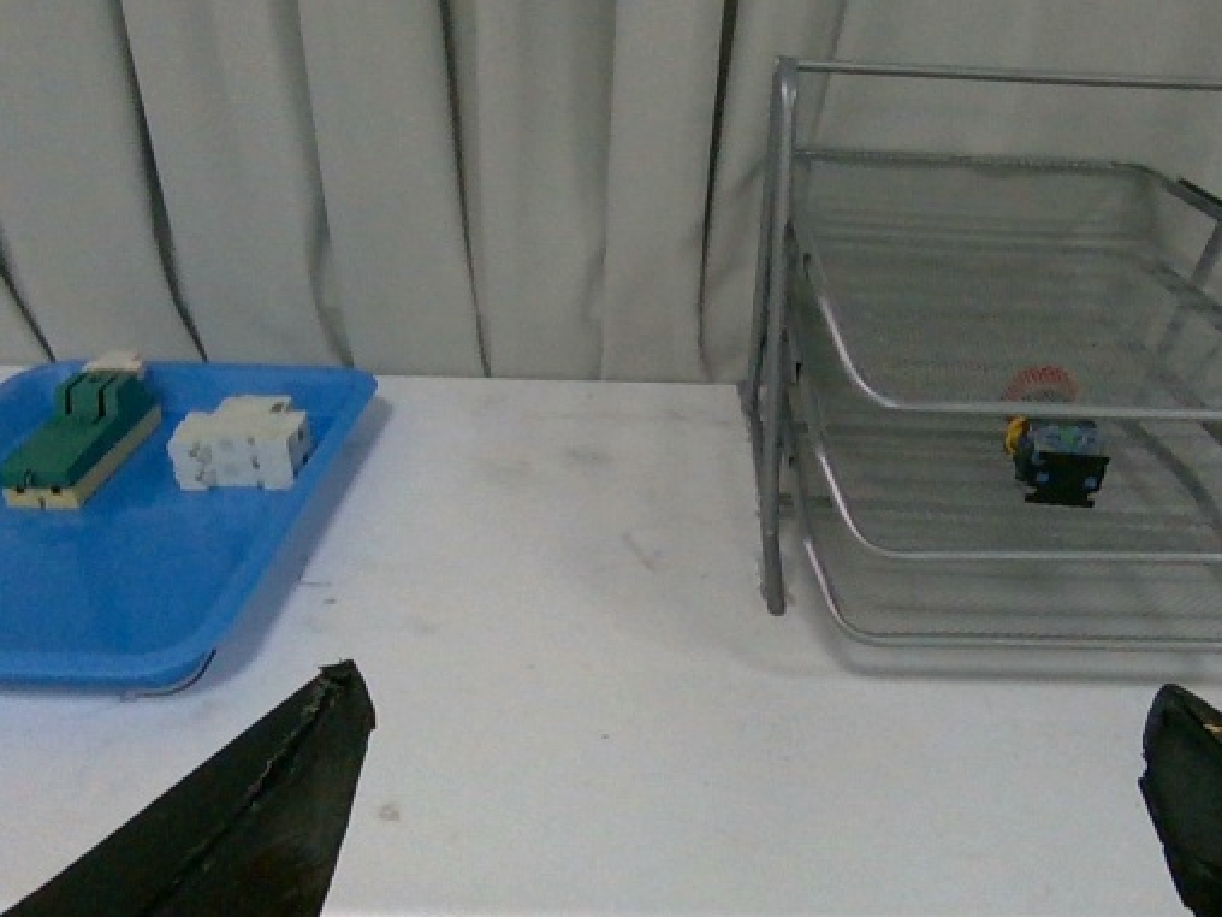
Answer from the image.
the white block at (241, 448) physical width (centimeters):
8
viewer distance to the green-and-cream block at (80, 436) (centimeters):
60
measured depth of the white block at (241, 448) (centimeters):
58
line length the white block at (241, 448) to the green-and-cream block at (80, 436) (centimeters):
11
